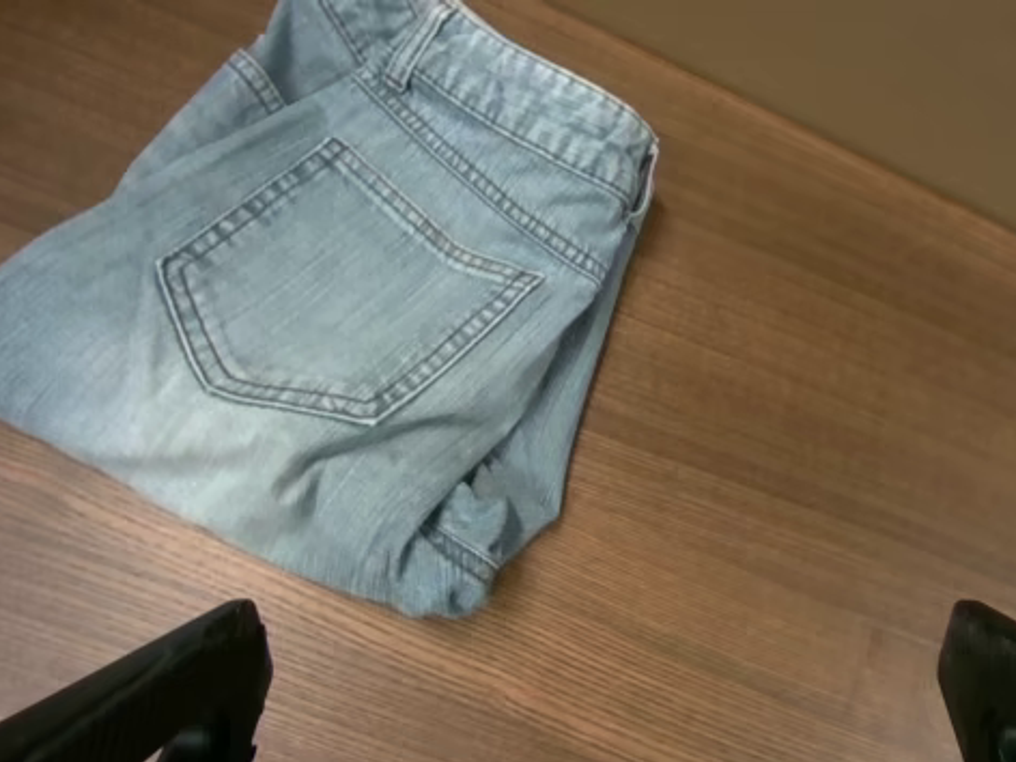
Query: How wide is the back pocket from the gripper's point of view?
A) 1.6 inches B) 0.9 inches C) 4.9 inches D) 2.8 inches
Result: C
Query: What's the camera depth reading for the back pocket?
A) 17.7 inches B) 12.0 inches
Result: B
